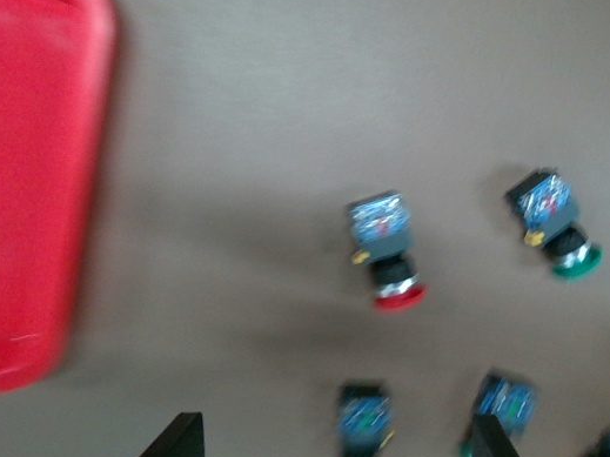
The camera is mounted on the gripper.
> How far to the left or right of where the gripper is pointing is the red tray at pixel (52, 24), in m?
left by 0.173 m
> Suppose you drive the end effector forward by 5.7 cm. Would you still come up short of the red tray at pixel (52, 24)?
yes
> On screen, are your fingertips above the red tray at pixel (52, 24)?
no
